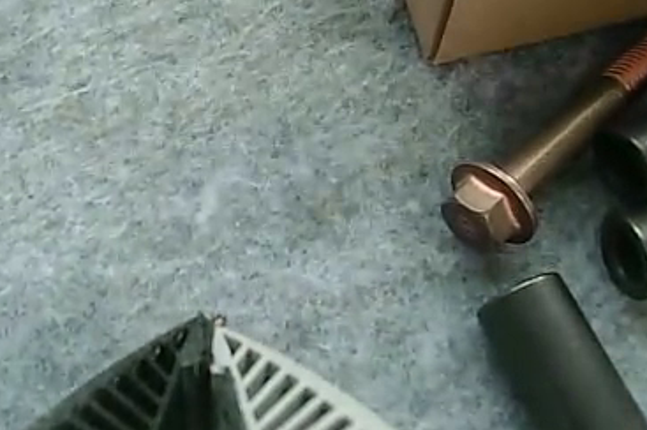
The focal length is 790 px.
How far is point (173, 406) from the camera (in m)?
0.108
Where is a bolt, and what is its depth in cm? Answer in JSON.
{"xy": [557, 140], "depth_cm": 16.5}
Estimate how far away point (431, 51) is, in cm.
17.9
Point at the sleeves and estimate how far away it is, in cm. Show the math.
Location: (561, 367)
Edge pixels: (519, 399), (604, 349)
Size in pixels = √((604 − 519)² + (399 − 349)²) = 99 px
Actual size ≈ 1.8 cm
Distance = focal length × actual size / size in pixels = 790 × 1.8 / 99 = 14.4 cm
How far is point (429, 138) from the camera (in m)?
0.178
